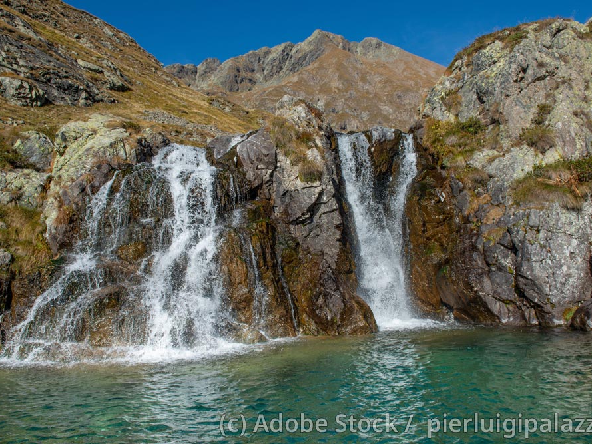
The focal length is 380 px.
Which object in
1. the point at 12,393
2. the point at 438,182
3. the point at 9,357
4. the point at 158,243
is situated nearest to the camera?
the point at 12,393

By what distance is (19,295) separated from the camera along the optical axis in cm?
1750

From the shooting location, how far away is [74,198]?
21404 millimetres

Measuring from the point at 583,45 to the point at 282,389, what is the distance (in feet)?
90.1

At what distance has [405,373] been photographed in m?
12.0

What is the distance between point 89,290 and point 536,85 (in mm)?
28527

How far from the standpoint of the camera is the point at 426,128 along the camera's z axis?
2783cm

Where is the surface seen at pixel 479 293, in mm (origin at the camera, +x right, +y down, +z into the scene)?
(9500, 3724, 19872)

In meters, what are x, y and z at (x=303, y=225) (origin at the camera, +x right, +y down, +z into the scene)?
(0.45, 0.23, 22.15)

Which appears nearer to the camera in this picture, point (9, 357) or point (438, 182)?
point (9, 357)

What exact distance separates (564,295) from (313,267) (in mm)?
11874

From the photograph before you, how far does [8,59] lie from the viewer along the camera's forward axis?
4470cm

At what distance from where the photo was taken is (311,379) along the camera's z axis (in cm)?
1165

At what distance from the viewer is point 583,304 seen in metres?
17.8

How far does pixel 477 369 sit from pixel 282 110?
19.6 metres

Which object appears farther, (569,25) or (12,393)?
(569,25)

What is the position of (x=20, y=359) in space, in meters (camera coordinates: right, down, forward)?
(-11.50, 5.72, 15.40)

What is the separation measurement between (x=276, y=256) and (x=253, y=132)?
30.8ft

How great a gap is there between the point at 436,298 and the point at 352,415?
14.2 m

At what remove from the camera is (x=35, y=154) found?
25.2 metres

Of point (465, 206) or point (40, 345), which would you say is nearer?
point (40, 345)

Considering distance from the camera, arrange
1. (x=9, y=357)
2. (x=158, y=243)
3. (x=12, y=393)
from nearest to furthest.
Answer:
(x=12, y=393)
(x=9, y=357)
(x=158, y=243)

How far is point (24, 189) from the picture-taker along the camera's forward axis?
22.3 m
